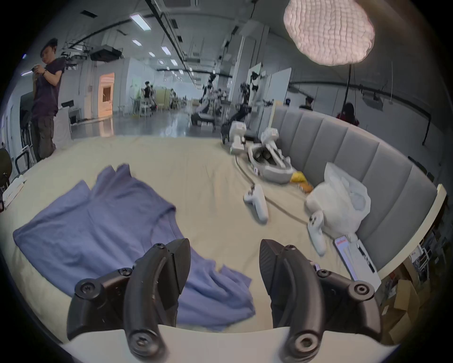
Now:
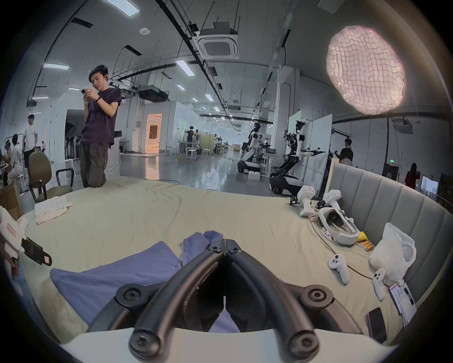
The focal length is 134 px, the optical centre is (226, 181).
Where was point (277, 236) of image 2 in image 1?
[190, 167]
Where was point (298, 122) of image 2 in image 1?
[253, 73]
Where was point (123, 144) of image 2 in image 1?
[75, 114]
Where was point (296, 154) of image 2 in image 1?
[249, 104]
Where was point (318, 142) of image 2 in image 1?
[274, 95]
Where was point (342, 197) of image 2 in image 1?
[280, 137]
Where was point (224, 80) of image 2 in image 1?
[184, 32]
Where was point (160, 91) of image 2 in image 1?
[113, 49]
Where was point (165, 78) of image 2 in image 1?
[119, 34]
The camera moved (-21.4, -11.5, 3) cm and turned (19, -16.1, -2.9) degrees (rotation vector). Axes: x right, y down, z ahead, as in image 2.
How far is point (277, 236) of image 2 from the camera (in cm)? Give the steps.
In image 1: (190, 167)
Lens distortion: too large to triangulate
Depth ≈ 52.6 cm
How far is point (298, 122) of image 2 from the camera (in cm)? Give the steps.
In image 1: (253, 73)
Lens distortion: too large to triangulate
Depth ≈ 228.3 cm
